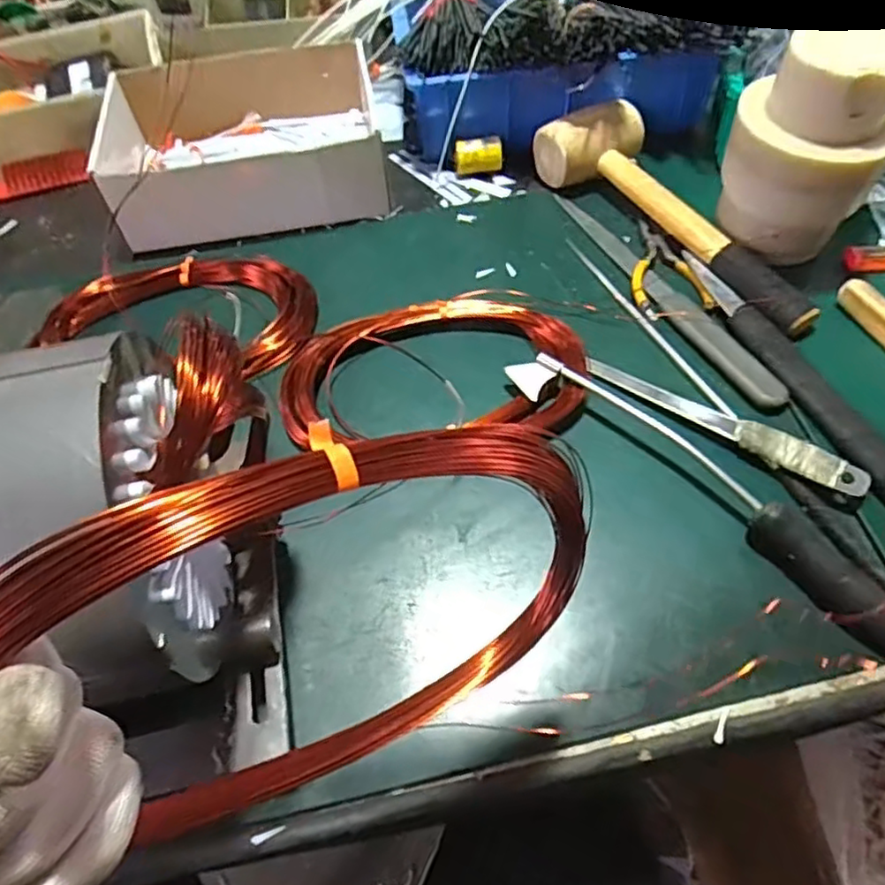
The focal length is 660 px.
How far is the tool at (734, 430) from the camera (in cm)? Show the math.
Edges: (590, 372), (871, 480)
Real size across the view ≈ 20.1 cm
Size in the image = √((871 − 590)² + (480 − 372)²) = 301 px
Distance = focal length × real size / size in the image = 660 × 20.1 / 301 = 44.1 cm
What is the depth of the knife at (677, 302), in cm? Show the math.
Edges: (562, 197), (781, 408)
Real size across the view ≈ 24.1 cm
Size in the image = √((781 − 562)² + (408 − 197)²) = 304 px
Distance = focal length × real size / size in the image = 660 × 24.1 / 304 = 52.3 cm
